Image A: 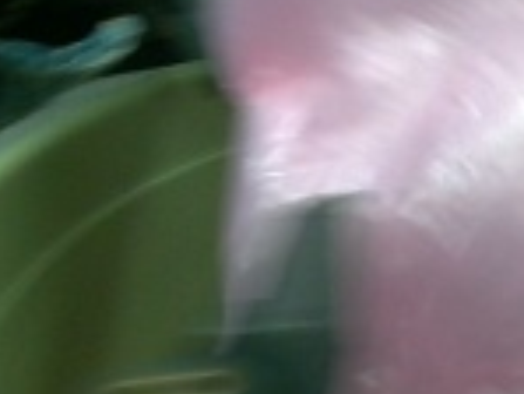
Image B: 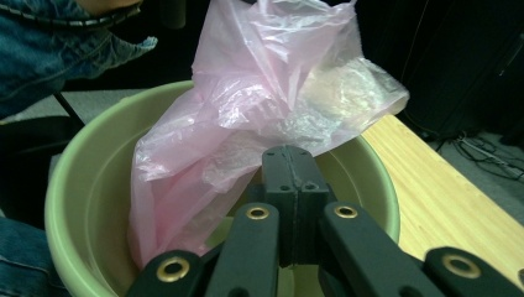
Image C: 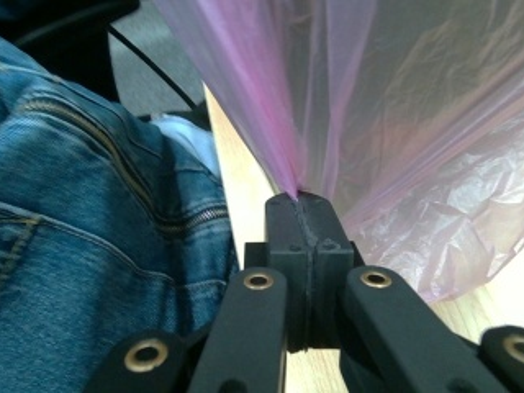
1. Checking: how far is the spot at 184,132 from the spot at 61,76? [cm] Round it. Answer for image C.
20
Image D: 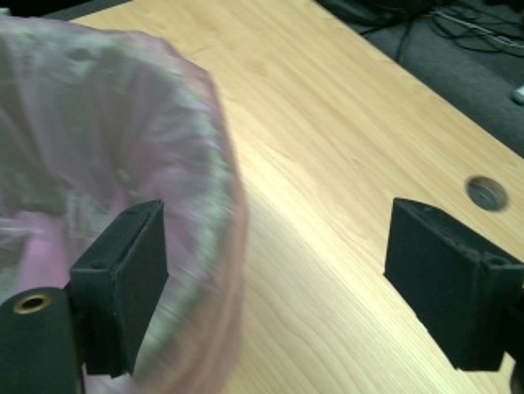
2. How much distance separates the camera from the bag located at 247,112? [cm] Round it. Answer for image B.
13
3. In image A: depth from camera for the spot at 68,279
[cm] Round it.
24
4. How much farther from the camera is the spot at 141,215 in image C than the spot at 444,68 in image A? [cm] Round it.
10
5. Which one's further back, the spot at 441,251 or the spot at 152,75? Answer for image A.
spot at 152,75
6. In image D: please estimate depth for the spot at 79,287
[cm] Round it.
6
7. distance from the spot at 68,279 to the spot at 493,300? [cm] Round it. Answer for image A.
17
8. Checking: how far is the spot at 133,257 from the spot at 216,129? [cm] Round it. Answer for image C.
12
